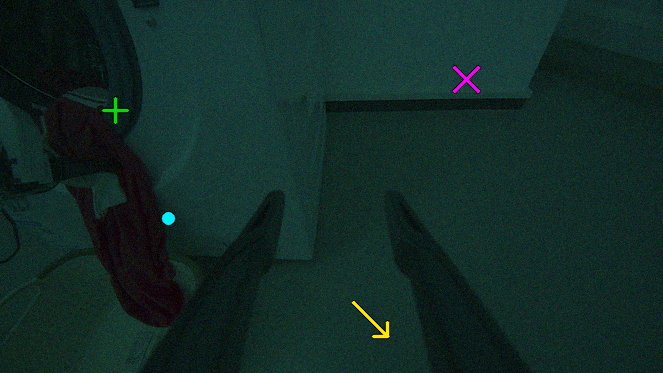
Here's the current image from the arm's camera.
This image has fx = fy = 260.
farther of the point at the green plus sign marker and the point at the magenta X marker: point at the magenta X marker
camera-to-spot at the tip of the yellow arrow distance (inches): 17.8
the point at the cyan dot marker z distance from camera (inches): 17.1
